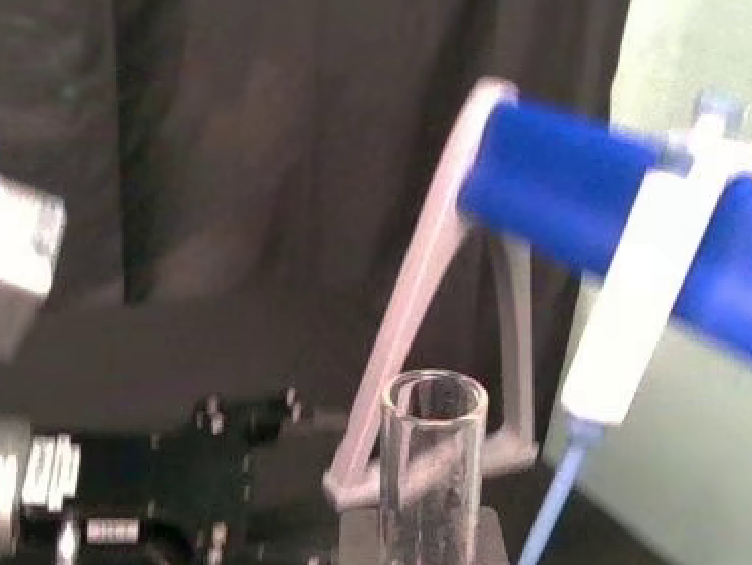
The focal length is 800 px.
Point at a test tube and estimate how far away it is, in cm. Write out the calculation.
Position in the image: (433, 409)
Edges: (378, 532), (474, 537)
Span in the image = √((474 − 378)² + (537 − 532)²) = 96 px
Real span ≈ 1.6 cm
Distance = focal length × real span ÷ span in the image = 800 × 1.6 ÷ 96 = 13.3 cm
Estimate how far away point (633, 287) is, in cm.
32.6
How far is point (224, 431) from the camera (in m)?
0.386
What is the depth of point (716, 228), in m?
0.333
